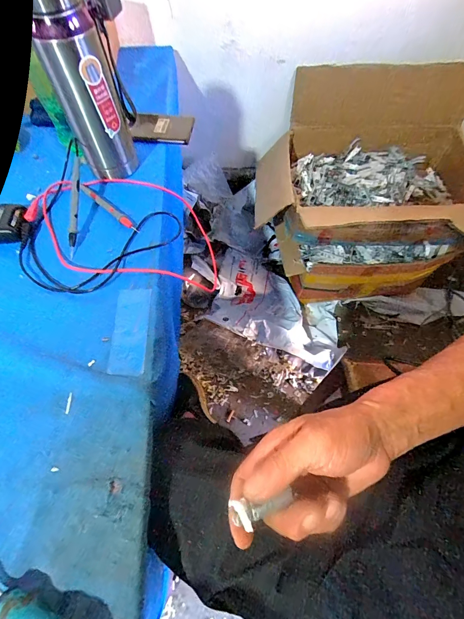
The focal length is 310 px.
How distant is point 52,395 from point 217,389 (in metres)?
0.676

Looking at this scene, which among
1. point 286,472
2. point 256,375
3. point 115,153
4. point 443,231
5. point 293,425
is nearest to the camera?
point 286,472

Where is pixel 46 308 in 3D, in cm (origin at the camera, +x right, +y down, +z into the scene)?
(-23.4, -0.1, 39.8)

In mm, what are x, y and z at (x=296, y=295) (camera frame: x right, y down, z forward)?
(217, -46, 1059)

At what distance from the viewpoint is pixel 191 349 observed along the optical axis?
1.034m

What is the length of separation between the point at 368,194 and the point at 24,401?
0.922 m

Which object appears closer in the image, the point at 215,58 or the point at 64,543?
the point at 64,543

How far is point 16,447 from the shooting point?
0.325 meters

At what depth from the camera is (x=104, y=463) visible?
31.6cm

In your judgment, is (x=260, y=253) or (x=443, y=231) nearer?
(x=443, y=231)

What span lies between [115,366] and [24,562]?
186 mm

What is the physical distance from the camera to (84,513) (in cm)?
29.7

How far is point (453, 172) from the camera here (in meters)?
0.995

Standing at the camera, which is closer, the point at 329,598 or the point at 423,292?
the point at 329,598

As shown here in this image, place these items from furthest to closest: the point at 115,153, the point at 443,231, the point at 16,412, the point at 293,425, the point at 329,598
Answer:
1. the point at 443,231
2. the point at 115,153
3. the point at 16,412
4. the point at 329,598
5. the point at 293,425

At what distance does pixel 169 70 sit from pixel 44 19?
44.9 centimetres

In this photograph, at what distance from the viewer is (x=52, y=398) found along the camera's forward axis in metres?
0.346

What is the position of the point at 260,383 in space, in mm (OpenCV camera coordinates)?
(91, 232, 988)

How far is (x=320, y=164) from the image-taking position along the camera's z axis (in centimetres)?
92.4

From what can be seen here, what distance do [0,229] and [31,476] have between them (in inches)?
12.73

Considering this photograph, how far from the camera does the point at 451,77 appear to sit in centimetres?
75.9

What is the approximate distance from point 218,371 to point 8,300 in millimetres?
682

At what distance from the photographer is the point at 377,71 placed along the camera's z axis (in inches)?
30.41
